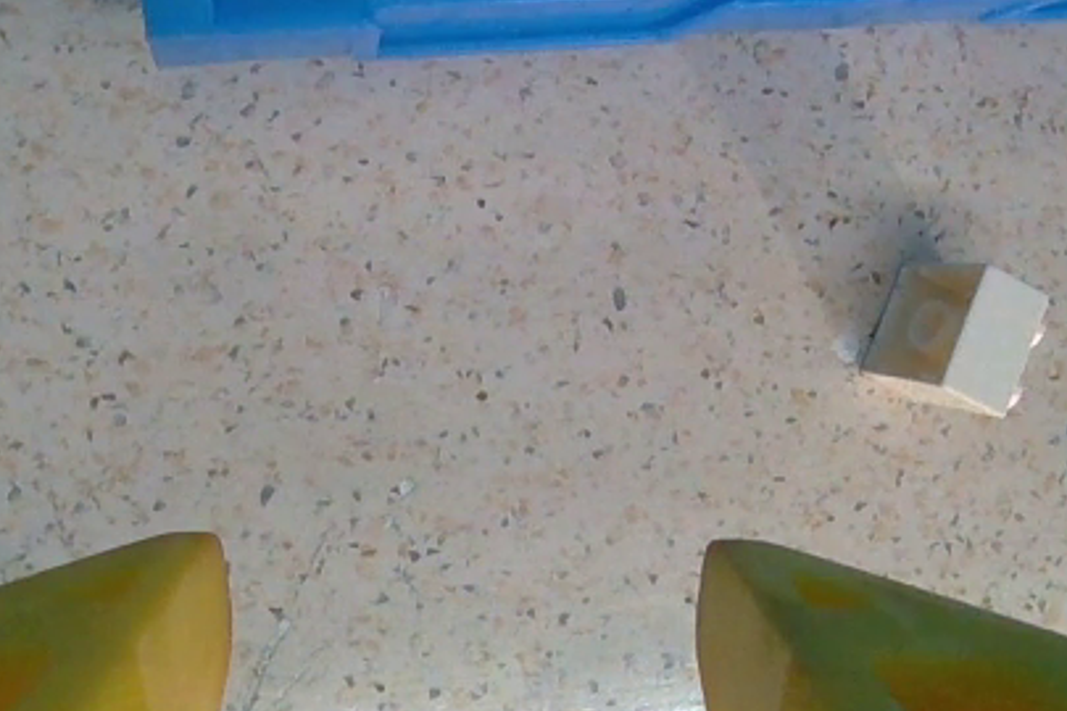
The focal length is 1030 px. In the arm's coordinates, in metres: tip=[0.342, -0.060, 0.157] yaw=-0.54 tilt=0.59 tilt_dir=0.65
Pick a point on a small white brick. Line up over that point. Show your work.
Small white brick: at (955, 335)
Going straight down, the gripper lands at: (311, 413)
Error right in the image ≈ 0.146 m
Error up in the image ≈ 0.017 m
Image right, in the arm's axes = (cos(yaw), sin(yaw)) = (cos(-0.54), sin(-0.54)) = (0.858, -0.514)
Image up, in the arm's axes = (-sin(yaw), cos(yaw)) = (0.514, 0.858)
Move = error right * image right + error up * image up = 0.146 * (0.858, -0.514) + 0.017 * (0.514, 0.858) = (0.134, -0.060) m
Goal = tip + move = (0.342, -0.060) + (0.134, -0.060) = (0.476, -0.120) m
Distance to move = sqrt(0.134^2 + (-0.060)^2) = 0.147 m
Lined up before the move (within 0.02 m)? 0.147 >= 0.02, so no
